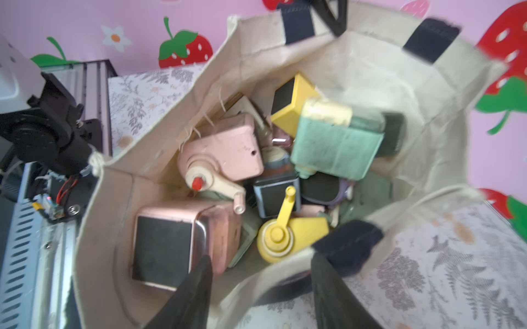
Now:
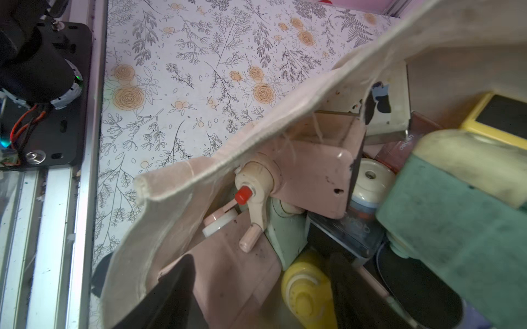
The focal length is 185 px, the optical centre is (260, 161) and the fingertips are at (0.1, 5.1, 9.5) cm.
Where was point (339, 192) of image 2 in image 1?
[254, 153]
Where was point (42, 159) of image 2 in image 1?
[78, 210]
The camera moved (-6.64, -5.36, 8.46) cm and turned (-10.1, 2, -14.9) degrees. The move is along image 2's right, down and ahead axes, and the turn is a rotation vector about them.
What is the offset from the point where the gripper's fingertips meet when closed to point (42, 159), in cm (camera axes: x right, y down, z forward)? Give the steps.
In image 1: (78, 210)
Lens distortion: small, but non-square pixels can throw off triangulation
Depth ≈ 20.3 cm
Right of the camera = (x − centre x) × depth ÷ focal length = (42 − 260) × 20.3 ÷ 185 = -23.9 cm
Down from the camera = (y − centre y) × depth ÷ focal length = (159 − 161) × 20.3 ÷ 185 = -0.2 cm
Offset = (right, down, depth) − fingertips = (-23.9, -0.2, 20.3) − (0.1, 5.1, 9.5) = (-24.0, -5.3, 10.8) cm
Between the fingers? no
